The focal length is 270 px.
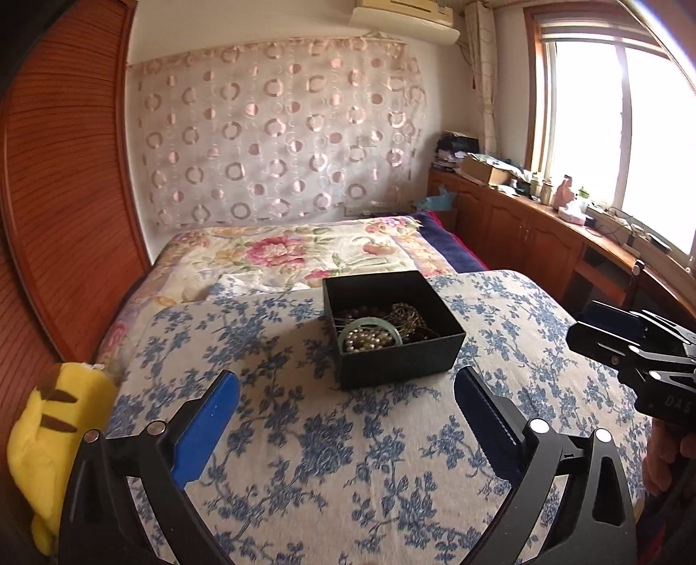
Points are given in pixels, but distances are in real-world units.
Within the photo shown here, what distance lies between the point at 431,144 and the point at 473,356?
7.358ft

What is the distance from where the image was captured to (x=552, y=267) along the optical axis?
1.129 metres

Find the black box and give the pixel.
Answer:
[393, 326]

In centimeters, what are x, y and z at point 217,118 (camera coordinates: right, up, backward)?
(-95.2, 129.8, -146.7)

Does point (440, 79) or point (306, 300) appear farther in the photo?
point (440, 79)

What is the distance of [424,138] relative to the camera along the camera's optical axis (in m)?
1.921

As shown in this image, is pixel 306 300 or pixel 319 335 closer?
pixel 319 335

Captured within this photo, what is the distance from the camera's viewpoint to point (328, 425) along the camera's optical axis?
0.746ft

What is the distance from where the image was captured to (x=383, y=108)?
1.708 meters

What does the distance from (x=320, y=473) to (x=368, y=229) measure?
1282mm

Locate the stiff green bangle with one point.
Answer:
(370, 330)

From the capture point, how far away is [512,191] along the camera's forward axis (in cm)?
141.6

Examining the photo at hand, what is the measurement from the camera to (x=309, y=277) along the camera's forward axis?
0.966m

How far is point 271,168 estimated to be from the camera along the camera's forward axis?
5.943 ft

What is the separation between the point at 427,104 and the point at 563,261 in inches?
65.04

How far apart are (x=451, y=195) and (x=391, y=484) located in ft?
6.674

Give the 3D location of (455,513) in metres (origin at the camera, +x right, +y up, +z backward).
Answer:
(0.087, -0.176, -0.149)

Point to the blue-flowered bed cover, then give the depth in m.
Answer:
(304, 434), 0.217 m

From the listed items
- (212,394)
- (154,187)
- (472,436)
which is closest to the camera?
(212,394)

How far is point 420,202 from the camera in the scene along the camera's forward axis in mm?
1913
